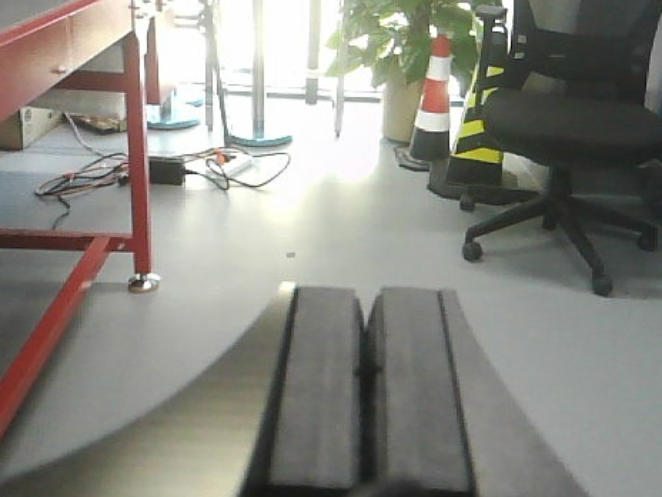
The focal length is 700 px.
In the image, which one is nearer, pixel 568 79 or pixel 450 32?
pixel 568 79

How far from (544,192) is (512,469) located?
2146 mm

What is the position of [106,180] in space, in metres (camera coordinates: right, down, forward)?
(-0.774, -0.237, 2.452)

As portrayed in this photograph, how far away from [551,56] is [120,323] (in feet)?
4.833

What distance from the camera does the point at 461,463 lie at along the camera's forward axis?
0.081m

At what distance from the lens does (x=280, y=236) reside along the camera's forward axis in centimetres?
214.7

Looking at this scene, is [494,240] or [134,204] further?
[494,240]

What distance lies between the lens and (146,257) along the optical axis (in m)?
1.809

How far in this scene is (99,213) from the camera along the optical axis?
87.89 inches

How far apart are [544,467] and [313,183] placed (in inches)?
96.98

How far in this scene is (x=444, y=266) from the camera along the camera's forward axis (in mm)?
2015

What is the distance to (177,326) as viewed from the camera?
5.580ft

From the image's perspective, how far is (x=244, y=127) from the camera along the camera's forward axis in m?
2.996

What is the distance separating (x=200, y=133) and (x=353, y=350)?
116.39 inches

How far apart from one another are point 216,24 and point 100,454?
2461 millimetres

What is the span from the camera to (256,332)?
105 millimetres

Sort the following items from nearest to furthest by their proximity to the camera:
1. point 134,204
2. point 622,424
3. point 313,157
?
1. point 622,424
2. point 134,204
3. point 313,157

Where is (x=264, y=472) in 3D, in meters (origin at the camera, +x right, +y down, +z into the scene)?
(-0.007, 0.025, 0.082)

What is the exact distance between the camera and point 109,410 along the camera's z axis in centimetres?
143.6

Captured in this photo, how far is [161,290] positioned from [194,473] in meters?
1.817

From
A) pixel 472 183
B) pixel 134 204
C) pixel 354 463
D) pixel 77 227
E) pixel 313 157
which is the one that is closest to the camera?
pixel 354 463

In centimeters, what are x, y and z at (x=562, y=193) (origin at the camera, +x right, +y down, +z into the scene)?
(68.8, -16.3, 207.0)

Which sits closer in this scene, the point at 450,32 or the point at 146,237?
the point at 146,237
